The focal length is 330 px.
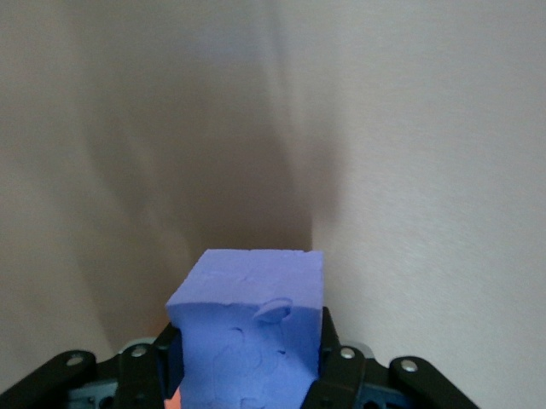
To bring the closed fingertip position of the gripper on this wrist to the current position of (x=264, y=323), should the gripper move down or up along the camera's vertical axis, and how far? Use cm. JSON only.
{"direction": "up", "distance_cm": 1.9}

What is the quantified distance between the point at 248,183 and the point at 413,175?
89 mm

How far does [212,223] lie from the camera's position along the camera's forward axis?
19.9cm

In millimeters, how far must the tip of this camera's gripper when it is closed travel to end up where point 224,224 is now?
66

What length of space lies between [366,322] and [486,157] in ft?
0.382

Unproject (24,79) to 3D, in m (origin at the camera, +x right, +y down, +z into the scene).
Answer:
(-0.144, -0.074, 0.188)

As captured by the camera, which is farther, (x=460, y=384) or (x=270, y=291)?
(x=460, y=384)

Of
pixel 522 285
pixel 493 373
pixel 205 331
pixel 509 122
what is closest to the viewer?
pixel 205 331

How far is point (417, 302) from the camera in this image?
0.645 ft

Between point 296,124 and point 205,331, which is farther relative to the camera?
point 296,124

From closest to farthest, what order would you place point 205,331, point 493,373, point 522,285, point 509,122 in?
point 205,331 < point 509,122 < point 522,285 < point 493,373

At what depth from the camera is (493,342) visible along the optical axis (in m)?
0.198

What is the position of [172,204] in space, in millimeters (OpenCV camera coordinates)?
(-62, -2, 199)

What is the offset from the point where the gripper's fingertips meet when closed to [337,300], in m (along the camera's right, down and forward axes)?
(0.048, -0.005, 0.039)

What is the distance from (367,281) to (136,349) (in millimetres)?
132

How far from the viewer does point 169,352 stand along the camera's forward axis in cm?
12.1

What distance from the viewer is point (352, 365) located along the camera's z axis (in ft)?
0.356

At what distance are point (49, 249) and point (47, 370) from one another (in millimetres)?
148

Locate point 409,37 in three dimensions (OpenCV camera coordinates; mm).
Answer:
(63, -80, 155)

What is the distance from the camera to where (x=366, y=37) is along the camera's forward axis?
0.157 metres

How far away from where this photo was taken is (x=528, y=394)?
0.675 feet

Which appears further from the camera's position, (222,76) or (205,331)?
(222,76)

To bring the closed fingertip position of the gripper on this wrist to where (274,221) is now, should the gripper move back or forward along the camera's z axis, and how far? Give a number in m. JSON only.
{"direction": "forward", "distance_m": 0.029}

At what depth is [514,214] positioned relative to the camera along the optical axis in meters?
0.173

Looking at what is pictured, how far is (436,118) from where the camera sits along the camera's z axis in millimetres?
164

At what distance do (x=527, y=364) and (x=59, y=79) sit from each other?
322mm

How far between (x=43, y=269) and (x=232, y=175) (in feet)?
0.511
